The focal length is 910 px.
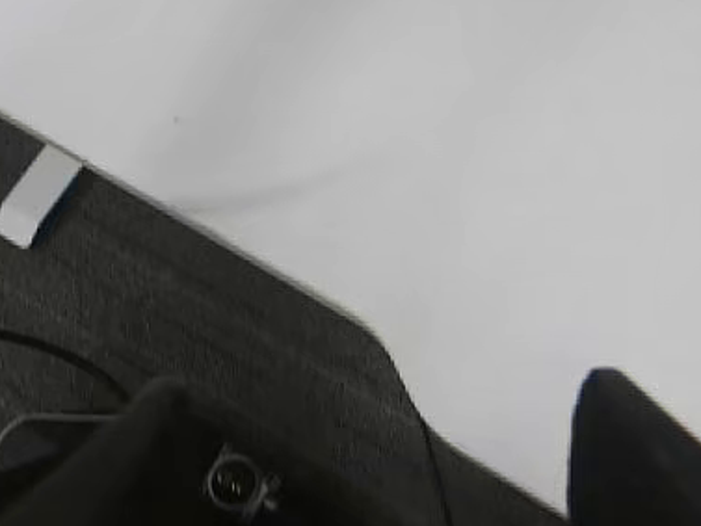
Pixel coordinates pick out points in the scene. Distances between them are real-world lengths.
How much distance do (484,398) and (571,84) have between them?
0.549 feet

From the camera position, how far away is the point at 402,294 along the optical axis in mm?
437

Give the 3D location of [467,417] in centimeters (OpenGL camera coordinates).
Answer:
(5.3, -7.0, -40.9)

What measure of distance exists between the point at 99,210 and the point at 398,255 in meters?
1.288

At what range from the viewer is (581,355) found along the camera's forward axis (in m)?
0.408

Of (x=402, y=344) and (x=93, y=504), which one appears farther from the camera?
(x=402, y=344)

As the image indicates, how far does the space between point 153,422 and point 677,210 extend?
365mm

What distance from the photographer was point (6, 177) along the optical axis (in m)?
1.709

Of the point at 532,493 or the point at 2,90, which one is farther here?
the point at 2,90

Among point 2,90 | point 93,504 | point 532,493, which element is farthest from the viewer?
point 2,90

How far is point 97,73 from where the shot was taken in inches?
20.61

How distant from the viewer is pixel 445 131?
464mm

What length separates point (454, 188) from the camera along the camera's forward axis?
1.481ft

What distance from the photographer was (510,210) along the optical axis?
441 millimetres

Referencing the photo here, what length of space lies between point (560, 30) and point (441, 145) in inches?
3.48

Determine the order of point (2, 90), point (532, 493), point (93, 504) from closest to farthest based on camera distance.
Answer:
point (93, 504), point (532, 493), point (2, 90)

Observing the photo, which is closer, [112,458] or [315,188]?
[112,458]

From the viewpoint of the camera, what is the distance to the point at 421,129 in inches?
18.40

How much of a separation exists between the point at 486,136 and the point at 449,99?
30mm

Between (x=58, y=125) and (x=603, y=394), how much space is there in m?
0.460

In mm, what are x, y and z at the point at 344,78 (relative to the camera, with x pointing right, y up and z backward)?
(-3, 99, -488)

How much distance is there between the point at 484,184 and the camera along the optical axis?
449 millimetres

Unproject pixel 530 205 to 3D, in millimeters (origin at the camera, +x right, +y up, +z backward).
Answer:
(88, 28, -439)
